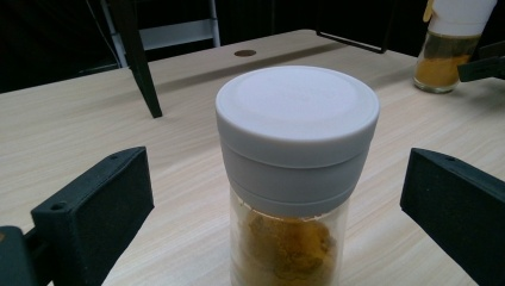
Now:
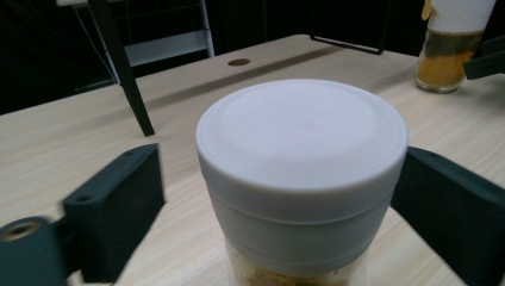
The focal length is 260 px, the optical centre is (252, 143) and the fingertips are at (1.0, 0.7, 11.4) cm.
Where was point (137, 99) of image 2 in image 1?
[148, 82]
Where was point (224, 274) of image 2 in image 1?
[224, 240]
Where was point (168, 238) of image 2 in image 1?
[174, 208]
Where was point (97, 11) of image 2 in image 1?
out of view
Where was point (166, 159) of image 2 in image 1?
[172, 139]
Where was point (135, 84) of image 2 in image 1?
[147, 67]
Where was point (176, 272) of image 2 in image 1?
[181, 236]
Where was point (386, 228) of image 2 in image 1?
[372, 209]
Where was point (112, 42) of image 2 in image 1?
[126, 24]
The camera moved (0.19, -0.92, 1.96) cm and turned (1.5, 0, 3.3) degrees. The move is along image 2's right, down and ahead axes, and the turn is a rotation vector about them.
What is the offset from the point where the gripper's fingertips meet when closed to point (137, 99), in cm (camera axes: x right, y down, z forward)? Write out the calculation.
In image 1: (148, 82)
Lens distortion: small
With the camera's turn undone = (148, 82) rotated by (-1.5, 0, -3.3) degrees = (145, 95)
Parallax in x = 145 - 137 = 8 px, too small to triangulate
Depth ≈ 31.8 cm
Right of the camera = (x - centre x) × depth / focal length = (137 - 252) × 31.8 / 260 = -14.1 cm
Down from the camera = (y - centre y) × depth / focal length = (99 - 143) × 31.8 / 260 = -5.4 cm
Offset = (right, down, depth) - fingertips = (-14.1, -5.4, 31.8) - (1.0, 0.7, 11.4) = (-15.1, -6.1, 20.4) cm
Between the fingers? no
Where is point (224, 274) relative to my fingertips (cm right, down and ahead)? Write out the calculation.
In image 1: (224, 240)
Lens distortion: small
With the camera's turn undone = (224, 240) rotated by (-1.5, 0, -3.3) degrees = (230, 249)
Parallax in y = 249 - 274 = -25 px
Pixels from centre = 249 - 143 = 106 px
Depth = (focal length × move down - pixels from centre × move ahead) / parallax = (260 × (-0.92) - 106 × 1.96) / (-25) = (-239.2 - 207.76) / (-25) = -446.96 / (-25) = 17.9 cm
Right of the camera = (x - centre x) × depth / focal length = (224 - 252) × 17.9 / 260 = -1.9 cm
Down from the camera = (y - centre y) × depth / focal length = (274 - 143) × 17.9 / 260 = 9.0 cm
Offset = (right, down, depth) - fingertips = (-1.9, 9.0, 17.9) - (1.0, 0.7, 11.4) = (-2.9, 8.3, 6.5) cm
Between the fingers? no
